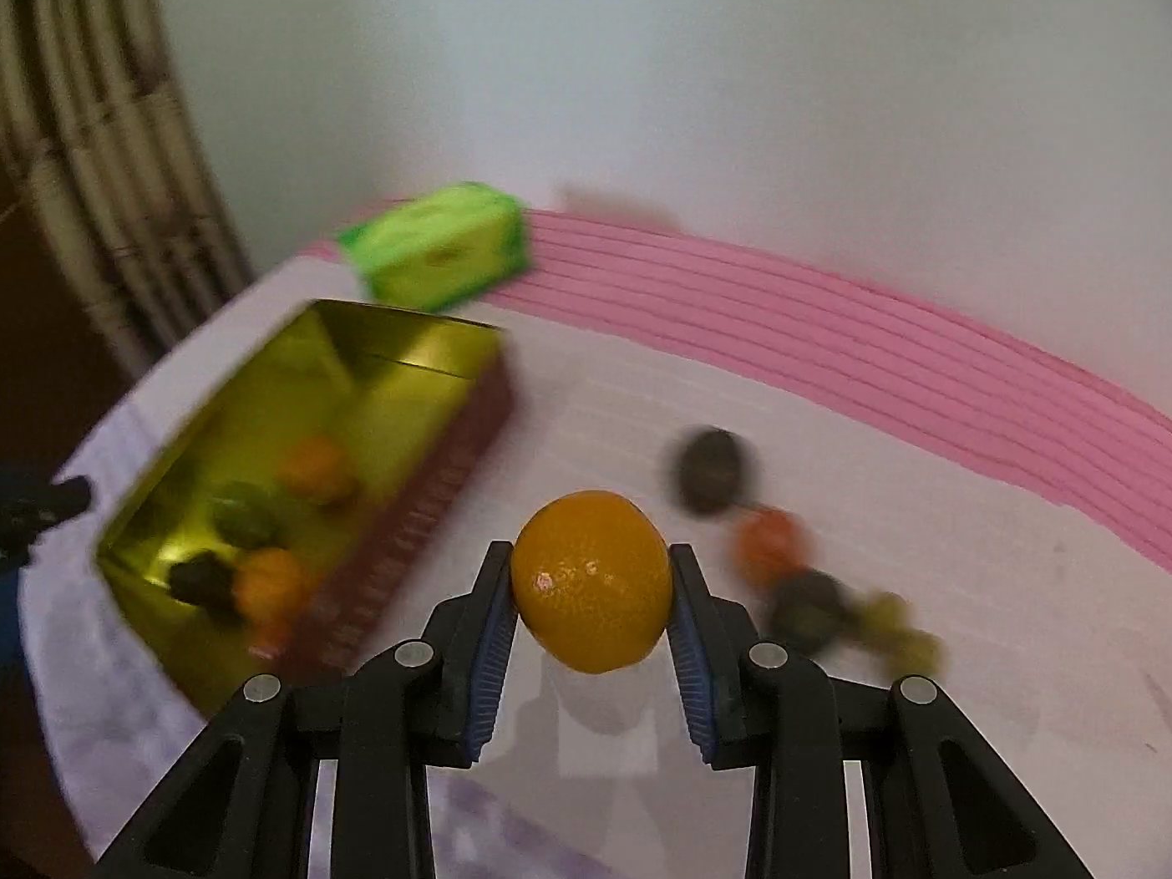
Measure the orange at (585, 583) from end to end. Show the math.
Actual span ≈ 3.4 cm
Edge pixels: (517, 607), (668, 556)
Span in the image = sqrt((668 - 517)^2 + (607 - 556)^2) = 159 px
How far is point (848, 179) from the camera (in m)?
0.30
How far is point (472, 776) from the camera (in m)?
0.16
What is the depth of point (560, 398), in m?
0.30
